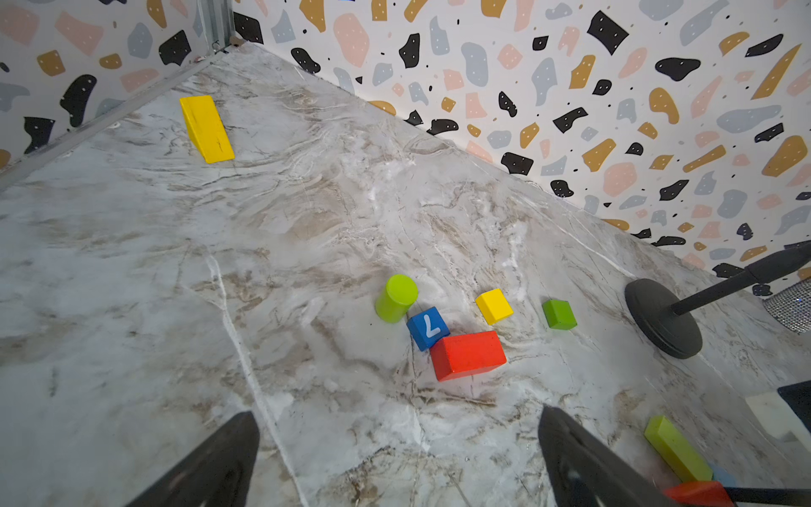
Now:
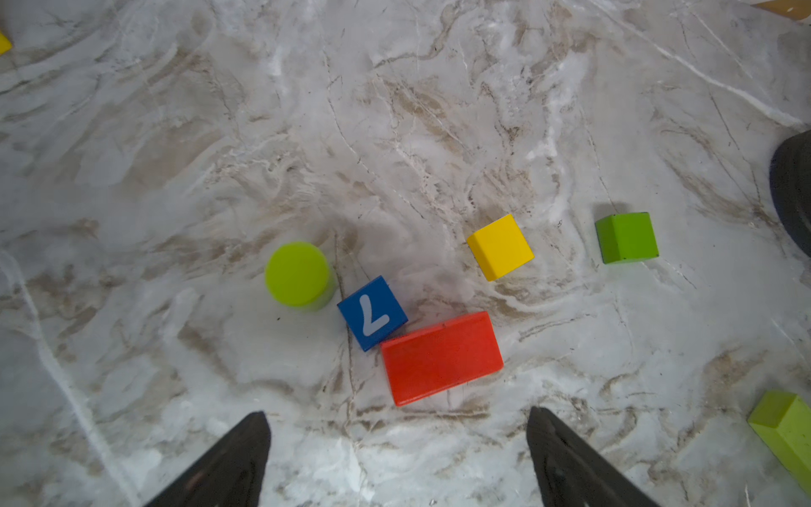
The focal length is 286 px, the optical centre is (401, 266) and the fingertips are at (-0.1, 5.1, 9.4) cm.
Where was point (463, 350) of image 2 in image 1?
[486, 348]
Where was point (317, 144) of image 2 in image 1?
[393, 236]
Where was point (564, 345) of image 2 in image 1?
[534, 370]
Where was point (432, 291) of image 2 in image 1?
[458, 325]
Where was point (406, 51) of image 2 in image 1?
[437, 203]
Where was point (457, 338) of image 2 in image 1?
[482, 341]
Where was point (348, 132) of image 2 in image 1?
[409, 233]
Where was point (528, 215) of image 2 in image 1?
[506, 294]
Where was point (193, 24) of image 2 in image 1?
[331, 168]
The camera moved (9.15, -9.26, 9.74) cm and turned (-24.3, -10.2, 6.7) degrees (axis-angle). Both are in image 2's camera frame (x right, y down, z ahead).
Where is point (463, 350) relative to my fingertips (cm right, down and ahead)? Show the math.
In image 1: (486, 348)
Lens distortion: small
With the camera's turn undone = (486, 348) rotated by (24.3, 10.2, -6.7) degrees = (545, 211)
Disparity in y = 211 - 350 = -139 px
Pixels from centre = 211 - 266 = -55 px
Depth = (focal length * move down - pixels from centre * move ahead) / disparity = (286 * (-9.26) - (-55) * 9.74) / (-139) = (-2648.36 - (-535.7)) / (-139) = -2112.66 / (-139) = 15.2 cm
Right of the camera ≈ 3.3 cm
Down from the camera ≈ 4.1 cm
From the fingertips = (right, down, depth) - fingertips = (3.3, 4.1, 15.2) - (-0.1, 5.1, 9.4) = (3.4, -1.0, 5.8) cm
Between the fingers? no
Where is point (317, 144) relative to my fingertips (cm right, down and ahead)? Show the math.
In image 1: (393, 236)
Lens distortion: small
With the camera's turn undone = (393, 236) rotated by (24.3, 10.2, -6.7) degrees = (436, 96)
Disparity in x = 436 - 317 = 119 px
Pixels from centre = 436 - 401 = 35 px
Depth = (focal length * move right - pixels from centre * move ahead) / disparity = (286 * 9.15 - 35 * 9.74) / 119 = (2616.9 - 340.9) / 119 = 2276 / 119 = 19.1 cm
Right of the camera ≈ -5.7 cm
Down from the camera ≈ -7.6 cm
From the fingertips = (right, down, depth) - fingertips = (-5.7, -7.6, 19.1) - (-0.1, 5.1, 9.4) = (-5.6, -12.7, 9.7) cm
Between the fingers? no
